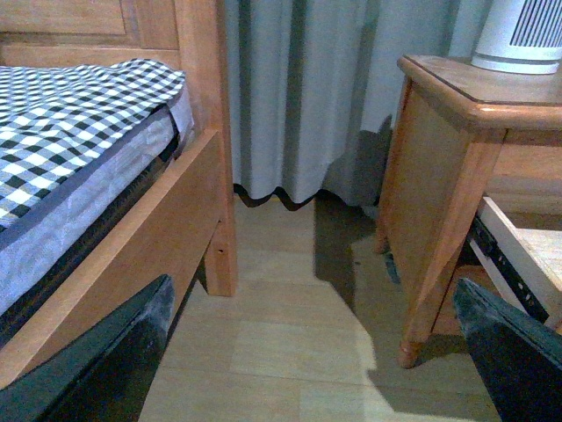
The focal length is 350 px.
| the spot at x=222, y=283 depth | 75.0 cm |
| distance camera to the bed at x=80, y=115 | 32.0 cm |
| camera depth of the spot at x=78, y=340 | 7.2 cm |
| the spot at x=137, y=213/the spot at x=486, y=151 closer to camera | The spot at x=137, y=213 |
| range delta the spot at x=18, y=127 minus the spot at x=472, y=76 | -23.5 cm |
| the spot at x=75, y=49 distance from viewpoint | 53.7 cm |
